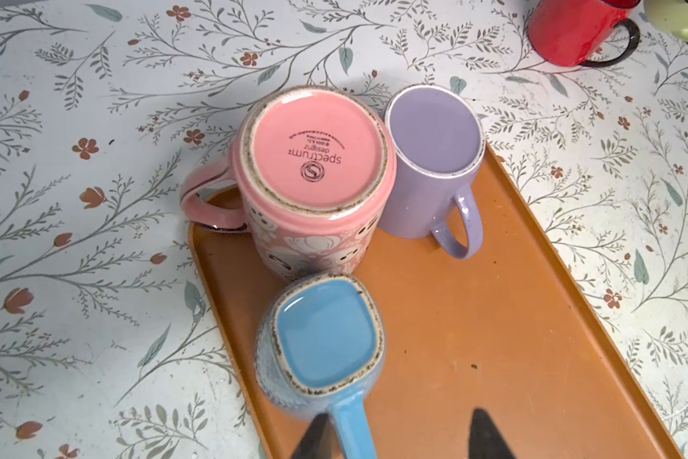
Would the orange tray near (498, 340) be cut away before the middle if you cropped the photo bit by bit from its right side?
yes
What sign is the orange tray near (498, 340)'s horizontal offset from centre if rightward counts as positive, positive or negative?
positive
